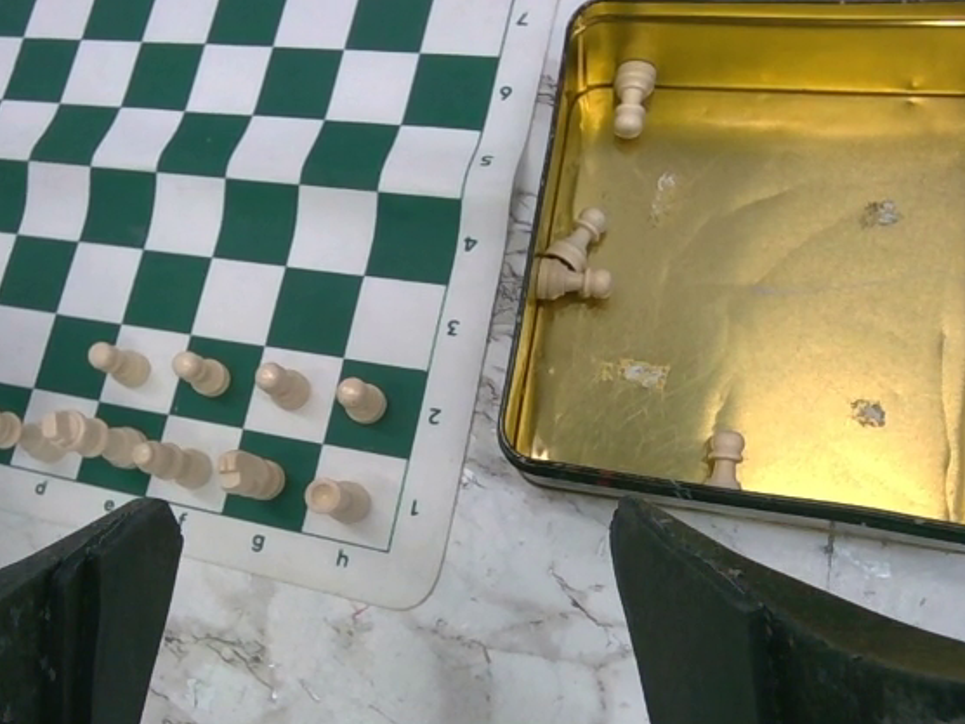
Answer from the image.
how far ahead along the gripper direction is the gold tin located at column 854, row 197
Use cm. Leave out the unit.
16.3
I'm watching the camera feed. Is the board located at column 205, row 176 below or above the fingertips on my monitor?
Above
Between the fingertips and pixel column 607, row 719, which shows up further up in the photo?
The fingertips
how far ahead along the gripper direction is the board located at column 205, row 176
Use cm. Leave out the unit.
22.6
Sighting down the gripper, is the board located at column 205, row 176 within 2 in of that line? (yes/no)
No
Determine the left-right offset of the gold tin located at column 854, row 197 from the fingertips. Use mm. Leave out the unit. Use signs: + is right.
170
